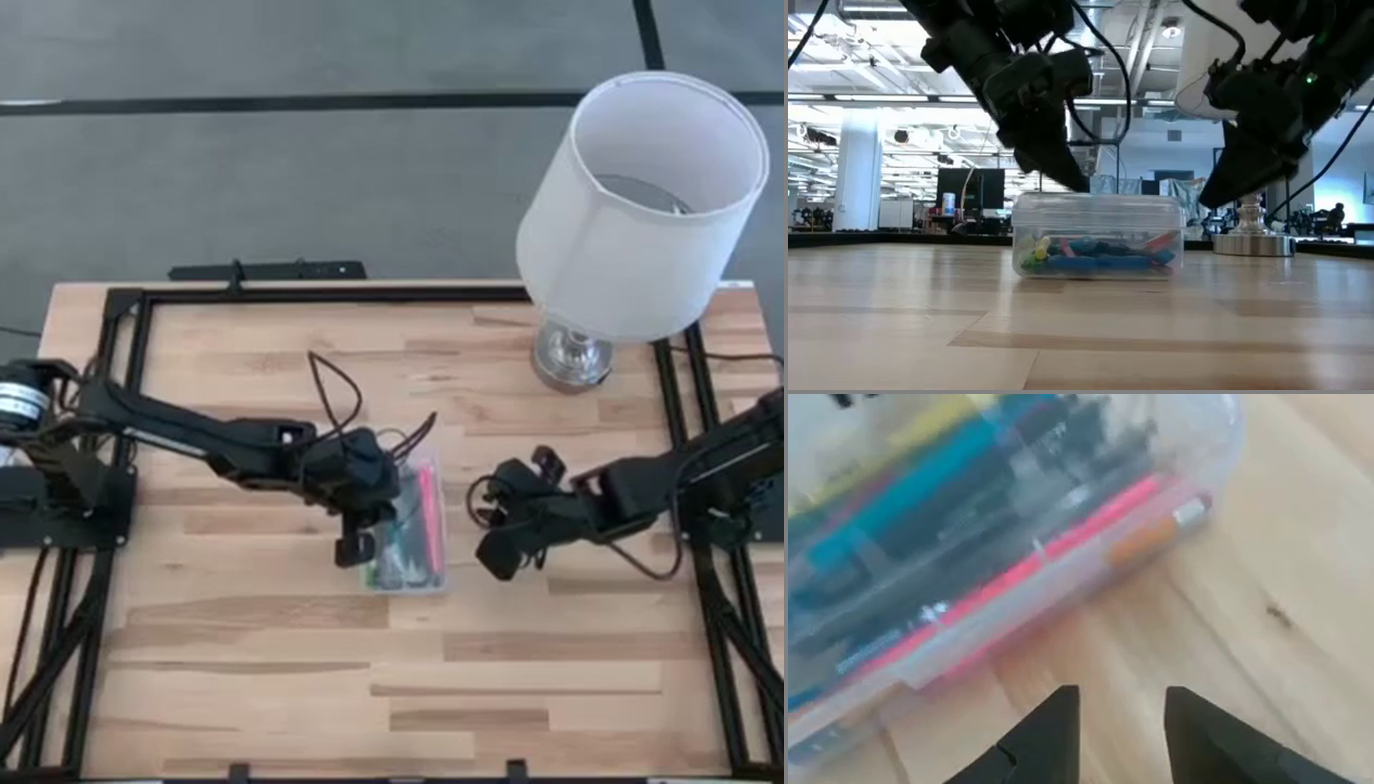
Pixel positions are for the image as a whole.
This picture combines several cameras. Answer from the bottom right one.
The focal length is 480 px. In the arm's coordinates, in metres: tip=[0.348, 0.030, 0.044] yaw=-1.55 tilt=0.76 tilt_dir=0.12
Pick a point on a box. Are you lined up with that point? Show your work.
Box: pixel (898, 544)
Going straight down, the gripper lands at: (1126, 746)
Offset right in the image ≈ -0.087 m
Offset up in the image ≈ 0.078 m
Image right, in the arm's axes = (cos(yaw), sin(yaw)) = (cos(-1.55), sin(-1.55)) = (0.021, -1.000)
Image up, in the arm's axes = (-sin(yaw), cos(yaw)) = (1.000, 0.021)
Move = offset right × image right + offset up × image up = -0.087 × (0.021, -1.000) + 0.078 × (1.000, 0.021) = (0.076, 0.089) m
New position = tip + move = (0.348, 0.030) + (0.076, 0.089) = (0.424, 0.119) m
Distance to move = √(0.076² + 0.089²) = 0.117 m
Lined up (within 0.02 m)? 0.117 ≥ 0.02, so no
